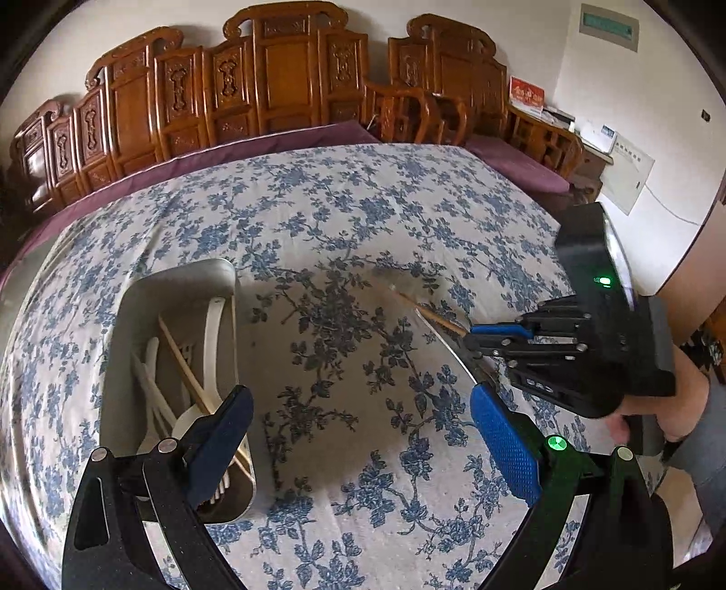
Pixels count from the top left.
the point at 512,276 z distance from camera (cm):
31.4
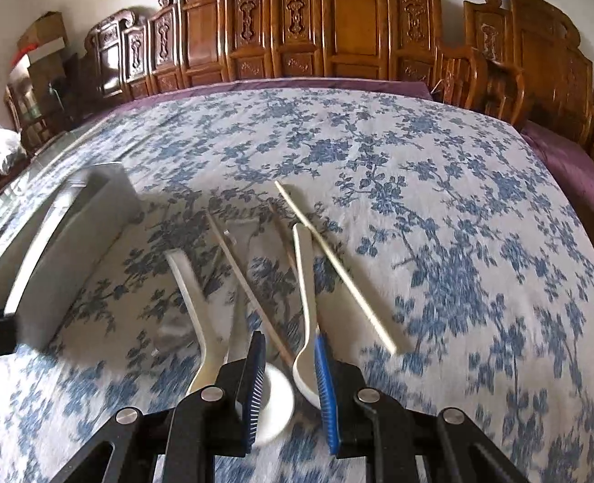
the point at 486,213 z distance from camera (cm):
23.6
